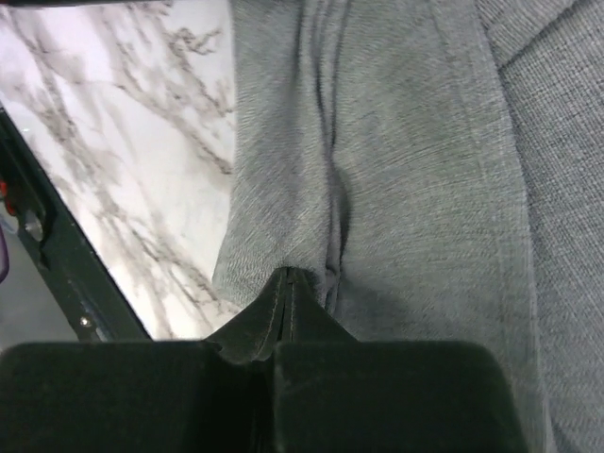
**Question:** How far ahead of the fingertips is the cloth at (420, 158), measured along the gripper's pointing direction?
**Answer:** ~13 millimeters.

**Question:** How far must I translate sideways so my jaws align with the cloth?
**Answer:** 44 millimeters right.

